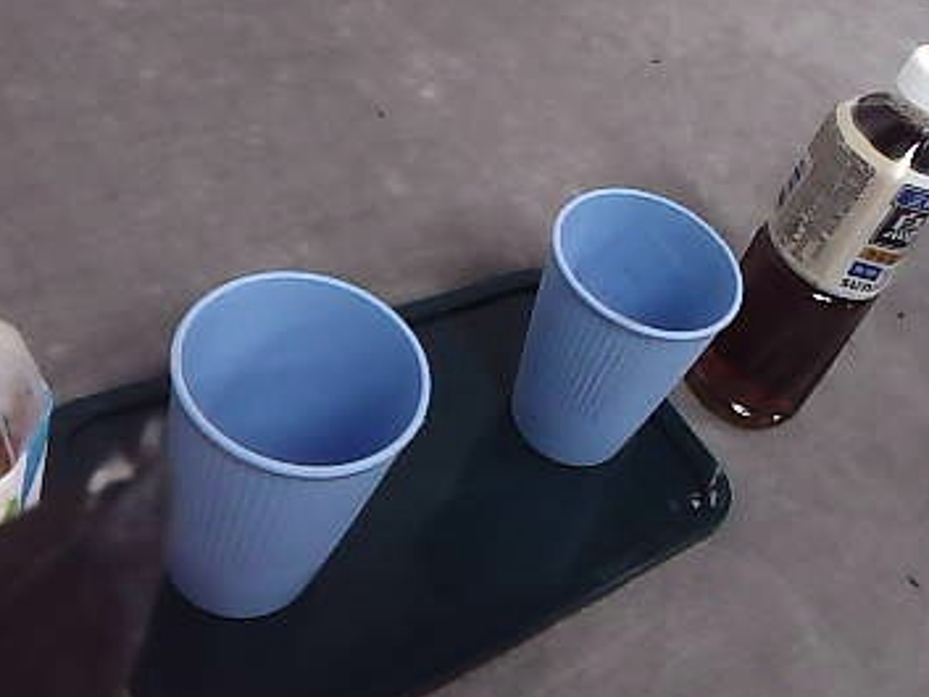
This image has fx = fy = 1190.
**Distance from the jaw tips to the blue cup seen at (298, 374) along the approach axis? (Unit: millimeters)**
278

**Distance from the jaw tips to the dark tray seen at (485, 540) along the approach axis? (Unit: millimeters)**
308

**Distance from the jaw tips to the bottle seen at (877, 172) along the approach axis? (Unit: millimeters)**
352

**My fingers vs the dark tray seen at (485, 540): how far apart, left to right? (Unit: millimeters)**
49 to the left

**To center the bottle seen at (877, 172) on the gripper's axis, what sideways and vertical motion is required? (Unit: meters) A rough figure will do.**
0.11 to the right / 0.09 down

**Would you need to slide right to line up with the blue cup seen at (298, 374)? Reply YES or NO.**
NO

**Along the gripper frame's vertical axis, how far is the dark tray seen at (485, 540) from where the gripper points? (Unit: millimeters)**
240 down

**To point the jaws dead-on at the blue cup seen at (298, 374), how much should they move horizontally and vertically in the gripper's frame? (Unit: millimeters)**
111 to the left / 146 down

